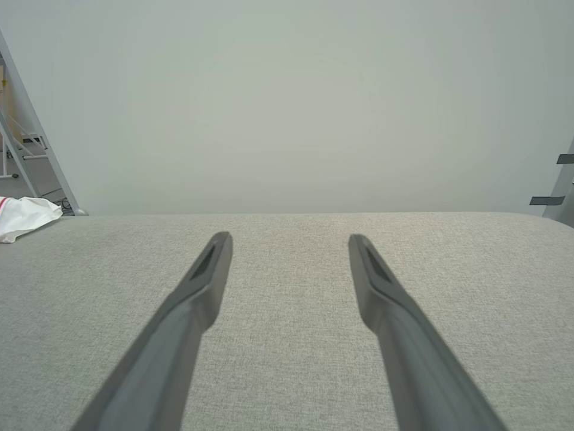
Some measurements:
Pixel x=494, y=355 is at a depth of 9.3in.
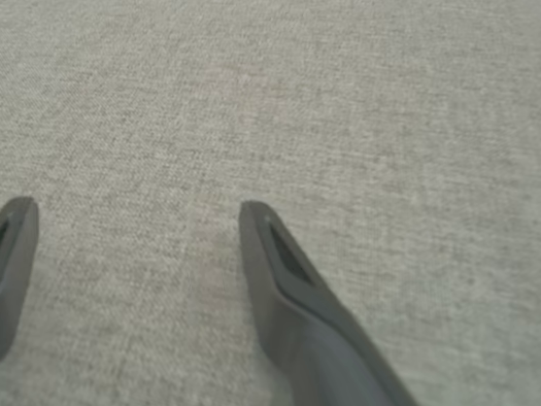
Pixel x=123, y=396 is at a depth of 3.5in.
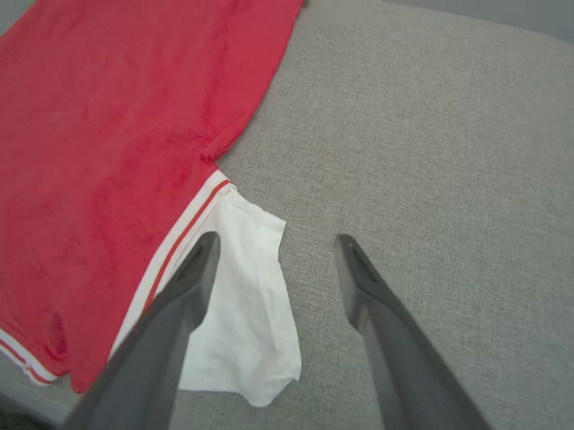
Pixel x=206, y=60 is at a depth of 10.4in.
